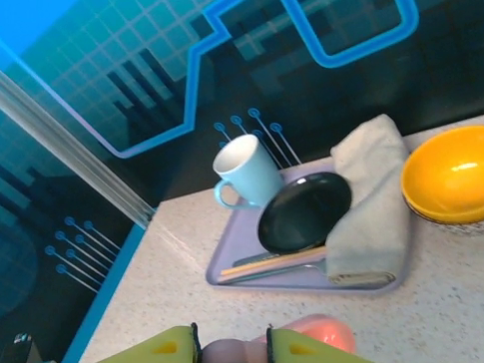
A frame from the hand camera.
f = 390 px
In terms of the image's left and right, which way does the folded cloth near (366, 201) go to reach the mug?
Left

To bring the yellow bowl near (462, 176) to the folded cloth near (366, 201), should the robot move it toward the left or the right side of the image?
Left

Does the mug have a width larger than 200 mm?
Nope

Within the camera frame, is the mug situated up or down from the tray near (297, 280)?
Up

Compared with the tray near (297, 280), is the yellow bowl near (462, 176) on the right or the left in the picture?
Right

For the tray near (297, 280) to reach the yellow bowl near (462, 176), which vertical direction in the image does it need to move?
Up

